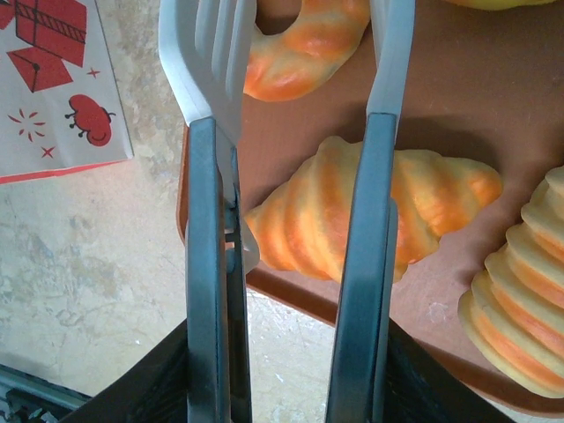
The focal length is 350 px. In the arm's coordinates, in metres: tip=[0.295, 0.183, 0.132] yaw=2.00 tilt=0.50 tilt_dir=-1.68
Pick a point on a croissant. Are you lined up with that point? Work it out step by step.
Croissant: at (308, 221)
Spot straight below the gripper: (287, 327)
Offset right in the picture ~ -0.023 m (measured in the arm's xy plane; from this camera angle, the point appears right of the landing spot)
Offset up in the picture ~ 0.009 m
Picture right, in the arm's axes = (cos(yaw), sin(yaw)) = (cos(2.00), sin(2.00)) = (-0.416, 0.909)
Picture up, in the arm's axes = (-sin(yaw), cos(yaw)) = (-0.909, -0.416)
Move = offset right * picture right + offset up * picture up = -0.023 * (-0.416, 0.909) + 0.009 * (-0.909, -0.416) = (0.001, -0.025) m
New position = tip + move = (0.295, 0.183) + (0.001, -0.025) = (0.296, 0.158) m
Distance to move = sqrt(0.001**2 + (-0.025)**2) = 0.025 m
Lined up (within 0.02 m)? 0.025 >= 0.02, so no
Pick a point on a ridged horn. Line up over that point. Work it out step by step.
Ridged horn: at (520, 292)
Spot straight below the gripper: (287, 327)
Offset right in the picture ~ 0.068 m
Offset up in the picture ~ -0.015 m (measured in the arm's xy plane; from this camera angle, the point appears above the landing spot)
Picture right, in the arm's axes = (cos(yaw), sin(yaw)) = (cos(2.00), sin(2.00)) = (-0.416, 0.909)
Picture up, in the arm's axes = (-sin(yaw), cos(yaw)) = (-0.909, -0.416)
Move = offset right * picture right + offset up * picture up = 0.068 * (-0.416, 0.909) + (-0.015) * (-0.909, -0.416) = (-0.015, 0.068) m
New position = tip + move = (0.295, 0.183) + (-0.015, 0.068) = (0.280, 0.251) m
Distance to move = sqrt((-0.015)**2 + 0.068**2) = 0.070 m
Lined up before moving (within 0.02 m)? 0.070 >= 0.02, so no
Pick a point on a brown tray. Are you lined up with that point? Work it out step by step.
Brown tray: at (458, 106)
Spot straight below the gripper: (287, 327)
Offset right in the picture ~ 0.038 m
Offset up in the picture ~ 0.063 m
Picture right, in the arm's axes = (cos(yaw), sin(yaw)) = (cos(2.00), sin(2.00)) = (-0.416, 0.909)
Picture up, in the arm's axes = (-sin(yaw), cos(yaw)) = (-0.909, -0.416)
Move = offset right * picture right + offset up * picture up = 0.038 * (-0.416, 0.909) + 0.063 * (-0.909, -0.416) = (-0.073, 0.008) m
New position = tip + move = (0.295, 0.183) + (-0.073, 0.008) = (0.222, 0.191) m
Distance to move = sqrt((-0.073)**2 + 0.008**2) = 0.073 m
Lined up (within 0.02 m)? 0.073 >= 0.02, so no
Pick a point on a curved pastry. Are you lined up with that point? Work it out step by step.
Curved pastry: at (304, 40)
Spot straight below the gripper: (287, 327)
Offset right in the picture ~ -0.035 m (measured in the arm's xy plane; from this camera angle, the point appears right of the landing spot)
Offset up in the picture ~ 0.096 m
Picture right, in the arm's axes = (cos(yaw), sin(yaw)) = (cos(2.00), sin(2.00)) = (-0.416, 0.909)
Picture up, in the arm's axes = (-sin(yaw), cos(yaw)) = (-0.909, -0.416)
Move = offset right * picture right + offset up * picture up = -0.035 * (-0.416, 0.909) + 0.096 * (-0.909, -0.416) = (-0.073, -0.072) m
New position = tip + move = (0.295, 0.183) + (-0.073, -0.072) = (0.222, 0.111) m
Distance to move = sqrt((-0.073)**2 + (-0.072)**2) = 0.103 m
Lined up (within 0.02 m)? 0.103 >= 0.02, so no
